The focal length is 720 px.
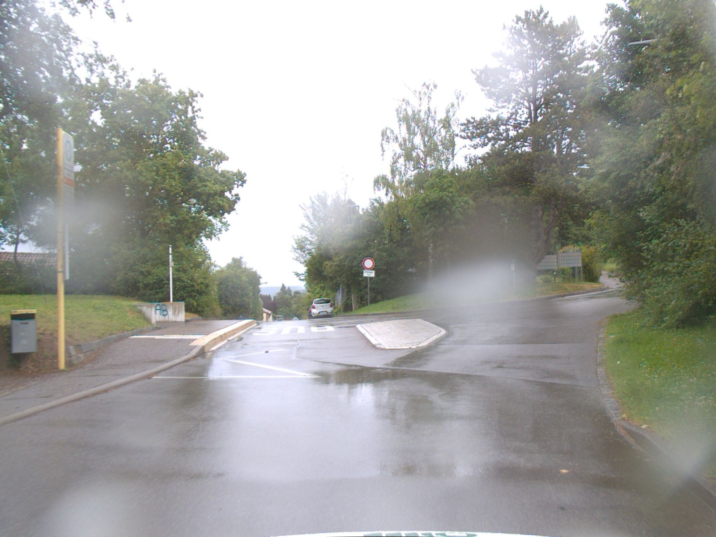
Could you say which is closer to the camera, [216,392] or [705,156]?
[216,392]

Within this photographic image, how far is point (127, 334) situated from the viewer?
15.4 meters

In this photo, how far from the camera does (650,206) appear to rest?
15.2 metres

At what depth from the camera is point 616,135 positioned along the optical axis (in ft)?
53.7

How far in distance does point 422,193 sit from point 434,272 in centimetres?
395

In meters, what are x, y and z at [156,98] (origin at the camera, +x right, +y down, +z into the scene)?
(-7.87, -6.35, 28.51)

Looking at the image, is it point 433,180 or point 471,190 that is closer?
point 433,180

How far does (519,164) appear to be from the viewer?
39.2 m

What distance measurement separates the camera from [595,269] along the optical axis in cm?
4217

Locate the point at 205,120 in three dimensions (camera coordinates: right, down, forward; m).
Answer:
(-6.50, -6.00, 30.95)

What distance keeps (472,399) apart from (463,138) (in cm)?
3011

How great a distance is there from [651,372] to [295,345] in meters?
7.80

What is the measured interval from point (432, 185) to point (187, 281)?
11.9 meters

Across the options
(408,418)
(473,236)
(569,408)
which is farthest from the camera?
(473,236)

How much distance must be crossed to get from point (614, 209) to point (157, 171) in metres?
17.6

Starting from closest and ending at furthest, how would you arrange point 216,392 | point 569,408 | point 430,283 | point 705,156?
point 569,408 < point 216,392 < point 705,156 < point 430,283

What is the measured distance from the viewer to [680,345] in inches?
404

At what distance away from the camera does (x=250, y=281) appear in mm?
51317

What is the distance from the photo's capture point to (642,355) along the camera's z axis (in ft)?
33.6

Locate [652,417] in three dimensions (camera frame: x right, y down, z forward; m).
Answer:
(2.74, 1.32, 6.64)

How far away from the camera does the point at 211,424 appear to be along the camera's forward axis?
23.4 ft

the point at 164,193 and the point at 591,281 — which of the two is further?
the point at 591,281

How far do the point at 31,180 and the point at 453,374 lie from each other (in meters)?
24.5
